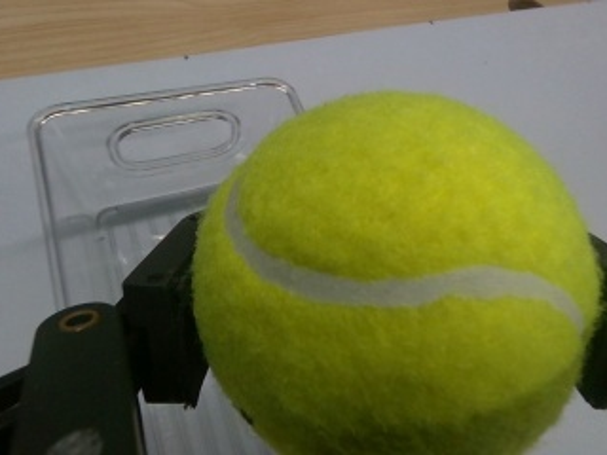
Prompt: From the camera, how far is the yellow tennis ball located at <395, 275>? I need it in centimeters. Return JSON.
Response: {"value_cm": 5.0}

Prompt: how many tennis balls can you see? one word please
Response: one

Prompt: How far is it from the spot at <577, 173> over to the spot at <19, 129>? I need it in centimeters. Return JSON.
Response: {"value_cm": 36.5}

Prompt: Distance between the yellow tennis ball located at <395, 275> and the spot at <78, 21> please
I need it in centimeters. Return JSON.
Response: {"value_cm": 33.0}

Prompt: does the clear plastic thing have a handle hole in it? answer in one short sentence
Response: yes, there's a rounded slot near its top edge.

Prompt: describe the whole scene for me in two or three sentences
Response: a fuzzy yellow-green tennis ball with a pale curved seam is held up close between dark gripper fingers. behind it, a clear plastic tray with a slot at one end lies on a pale surface. a strip of light wood grain runs along the top.

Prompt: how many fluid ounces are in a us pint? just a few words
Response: 16 fluid ounces

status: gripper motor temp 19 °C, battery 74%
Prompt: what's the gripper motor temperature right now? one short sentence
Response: the gripper motor is at 19 °c.

